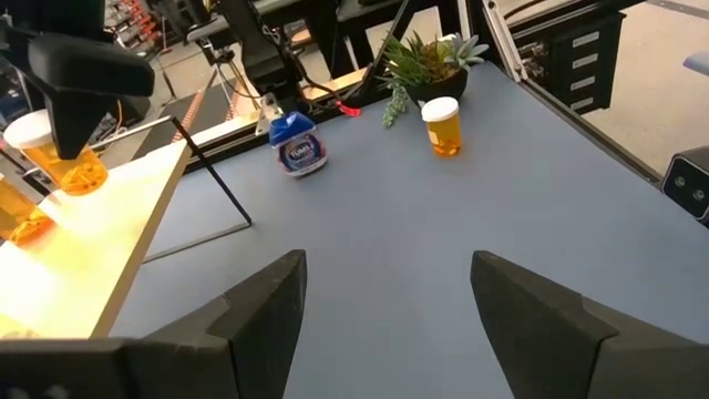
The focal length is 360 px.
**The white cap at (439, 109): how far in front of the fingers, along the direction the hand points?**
Roughly 0.363 m

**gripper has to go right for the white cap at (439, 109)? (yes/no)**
Yes

